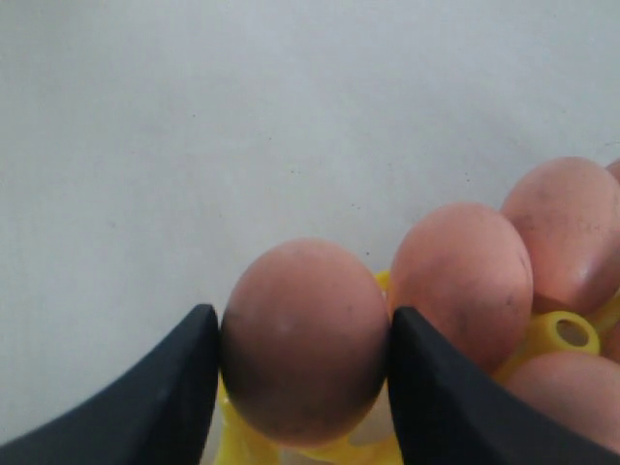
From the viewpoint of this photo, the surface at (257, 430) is 10.9 centimetres away.
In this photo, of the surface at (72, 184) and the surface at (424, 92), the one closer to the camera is the surface at (72, 184).
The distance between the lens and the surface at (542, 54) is 35.9 centimetres.
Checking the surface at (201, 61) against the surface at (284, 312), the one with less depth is the surface at (284, 312).
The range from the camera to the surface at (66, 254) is 21.7 centimetres.
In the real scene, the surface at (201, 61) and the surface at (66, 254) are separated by 17.5 centimetres, point to point.
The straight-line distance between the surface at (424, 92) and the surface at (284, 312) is 25.3 centimetres.
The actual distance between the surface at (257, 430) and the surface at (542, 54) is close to 35.4 centimetres.
